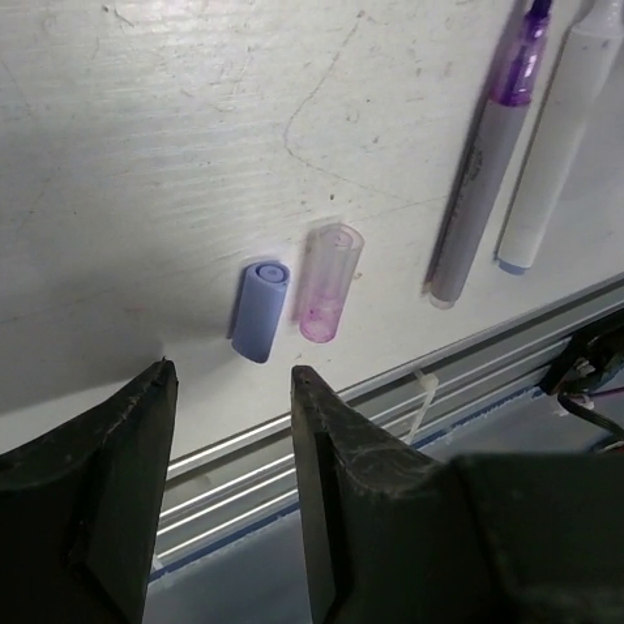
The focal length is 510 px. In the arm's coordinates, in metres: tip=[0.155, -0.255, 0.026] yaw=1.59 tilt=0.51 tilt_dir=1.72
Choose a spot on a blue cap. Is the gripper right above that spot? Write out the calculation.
Blue cap: at (264, 286)
Spot straight below the gripper: (211, 344)
Error right in the image ≈ 0.014 m
Error up in the image ≈ 0.024 m
Image right, in the arm's axes = (cos(yaw), sin(yaw)) = (cos(1.59), sin(1.59)) = (-0.019, 1.000)
Image up, in the arm's axes = (-sin(yaw), cos(yaw)) = (-1.000, -0.019)
Move = error right * image right + error up * image up = 0.014 * (-0.019, 1.000) + 0.024 * (-1.000, -0.019) = (-0.024, 0.014) m
Goal = tip + move = (0.155, -0.255) + (-0.024, 0.014) = (0.131, -0.241) m
Distance to move = sqrt((-0.024)^2 + 0.014^2) = 0.028 m
Lined up (within 0.02 m)? 0.028 >= 0.02, so no
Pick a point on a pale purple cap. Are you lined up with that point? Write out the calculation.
Pale purple cap: at (336, 244)
Spot straight below the gripper: (211, 344)
Error right in the image ≈ 0.037 m
Error up in the image ≈ 0.030 m
Image right, in the arm's axes = (cos(yaw), sin(yaw)) = (cos(1.59), sin(1.59)) = (-0.019, 1.000)
Image up, in the arm's axes = (-sin(yaw), cos(yaw)) = (-1.000, -0.019)
Move = error right * image right + error up * image up = 0.037 * (-0.019, 1.000) + 0.030 * (-1.000, -0.019) = (-0.031, 0.036) m
Goal = tip + move = (0.155, -0.255) + (-0.031, 0.036) = (0.124, -0.219) m
Distance to move = sqrt((-0.031)^2 + 0.036^2) = 0.048 m
Lined up (within 0.02 m)? 0.048 >= 0.02, so no
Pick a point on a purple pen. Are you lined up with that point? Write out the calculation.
Purple pen: at (511, 97)
Spot straight below the gripper: (211, 344)
Error right in the image ≈ 0.085 m
Error up in the image ≈ 0.062 m
Image right, in the arm's axes = (cos(yaw), sin(yaw)) = (cos(1.59), sin(1.59)) = (-0.019, 1.000)
Image up, in the arm's axes = (-sin(yaw), cos(yaw)) = (-1.000, -0.019)
Move = error right * image right + error up * image up = 0.085 * (-0.019, 1.000) + 0.062 * (-1.000, -0.019) = (-0.064, 0.084) m
Goal = tip + move = (0.155, -0.255) + (-0.064, 0.084) = (0.091, -0.171) m
Distance to move = sqrt((-0.064)^2 + 0.084^2) = 0.106 m
Lined up (within 0.02 m)? 0.106 >= 0.02, so no
